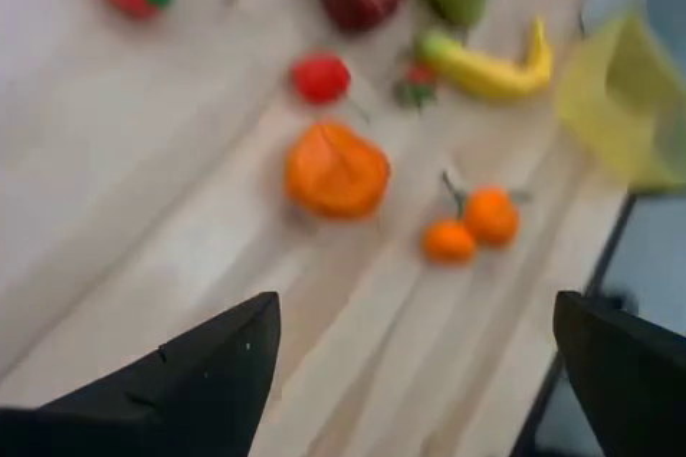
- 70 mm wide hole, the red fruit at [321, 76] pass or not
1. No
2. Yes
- 2. Yes
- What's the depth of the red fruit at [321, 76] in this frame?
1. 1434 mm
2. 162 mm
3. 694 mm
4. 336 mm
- 4. 336 mm
